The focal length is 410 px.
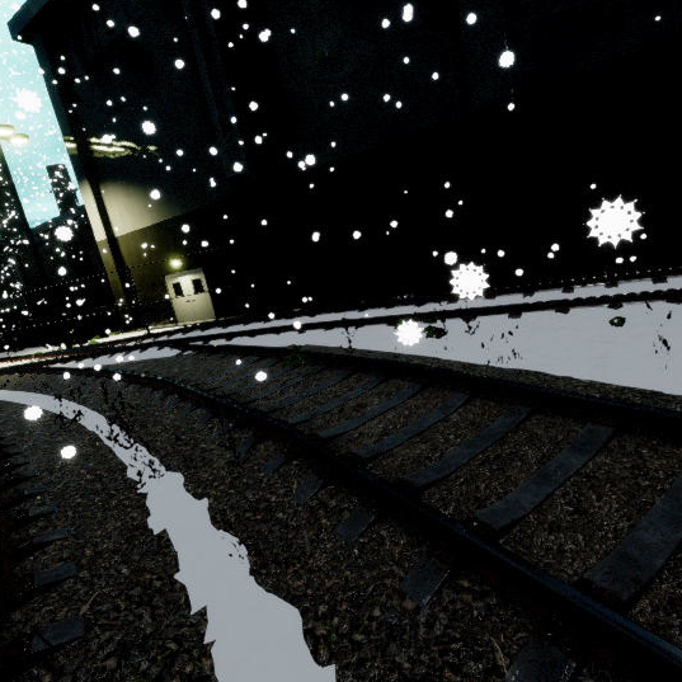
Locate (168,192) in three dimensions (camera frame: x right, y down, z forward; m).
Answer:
(-7.92, -6.85, 18.60)

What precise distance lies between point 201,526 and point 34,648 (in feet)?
4.39

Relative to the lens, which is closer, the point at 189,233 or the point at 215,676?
the point at 215,676

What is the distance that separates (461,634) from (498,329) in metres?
6.30

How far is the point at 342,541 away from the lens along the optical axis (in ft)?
10.0

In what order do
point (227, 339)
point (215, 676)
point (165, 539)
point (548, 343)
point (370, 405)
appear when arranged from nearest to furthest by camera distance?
point (215, 676) < point (165, 539) < point (370, 405) < point (548, 343) < point (227, 339)

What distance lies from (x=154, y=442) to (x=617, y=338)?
23.0 ft

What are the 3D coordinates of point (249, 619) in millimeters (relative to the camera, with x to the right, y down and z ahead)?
(-584, 1784, 2692)

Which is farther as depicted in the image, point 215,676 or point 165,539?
point 165,539

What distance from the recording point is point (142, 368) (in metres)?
10.9

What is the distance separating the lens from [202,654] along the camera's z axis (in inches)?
99.2

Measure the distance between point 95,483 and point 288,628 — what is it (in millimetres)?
3591

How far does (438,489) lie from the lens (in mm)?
3365

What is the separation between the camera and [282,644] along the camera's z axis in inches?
97.8

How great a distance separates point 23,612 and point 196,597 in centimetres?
129

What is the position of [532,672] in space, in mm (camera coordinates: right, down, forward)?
(880, 1513, 1900)

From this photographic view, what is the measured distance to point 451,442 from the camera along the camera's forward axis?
13.2 feet

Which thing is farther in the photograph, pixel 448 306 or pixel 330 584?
pixel 448 306

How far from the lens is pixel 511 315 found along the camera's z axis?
320 inches

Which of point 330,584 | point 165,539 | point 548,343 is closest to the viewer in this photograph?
point 330,584

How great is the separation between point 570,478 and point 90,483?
518cm

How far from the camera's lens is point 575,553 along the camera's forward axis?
2494 mm

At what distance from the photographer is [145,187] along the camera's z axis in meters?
19.3
